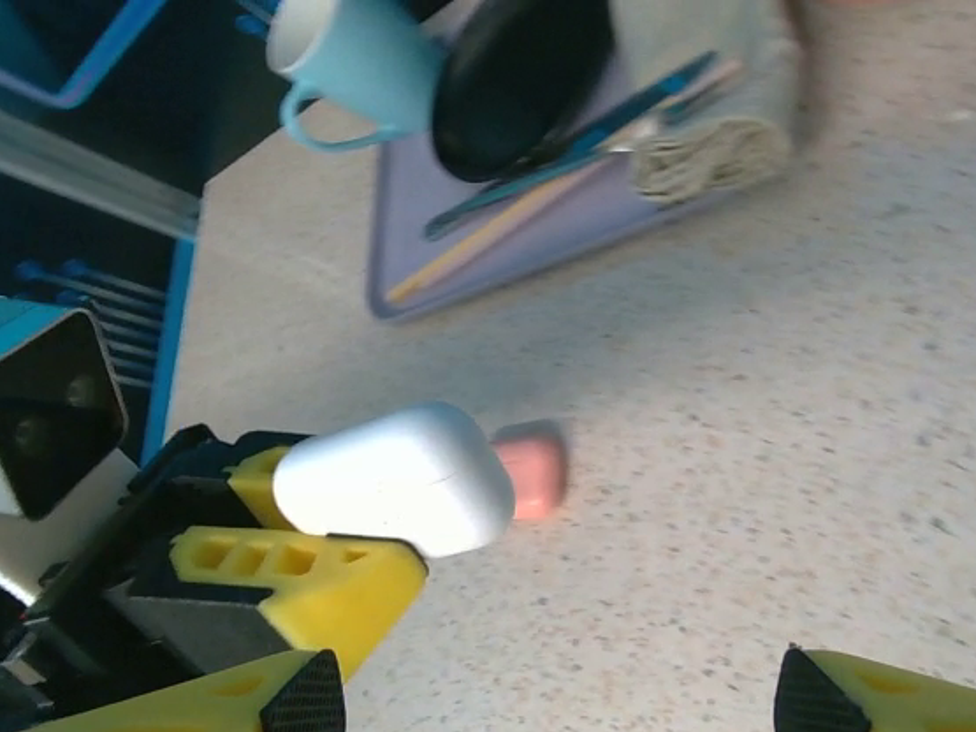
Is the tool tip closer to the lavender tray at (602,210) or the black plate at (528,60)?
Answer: the lavender tray
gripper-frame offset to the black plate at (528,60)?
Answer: 15 mm left, 90 mm up and 421 mm forward
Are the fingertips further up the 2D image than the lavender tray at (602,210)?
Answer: no
